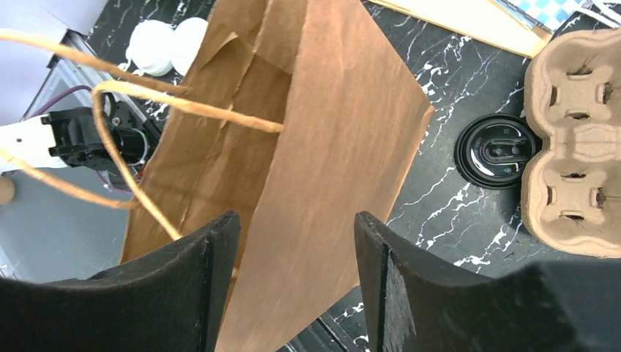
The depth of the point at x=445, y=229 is 404 millimetres.
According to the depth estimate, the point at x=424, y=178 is 412 millimetres from the camera.
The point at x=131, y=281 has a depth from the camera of 64 millimetres.
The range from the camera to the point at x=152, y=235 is 197 millimetres.
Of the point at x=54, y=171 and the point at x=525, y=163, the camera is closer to the point at x=525, y=163.
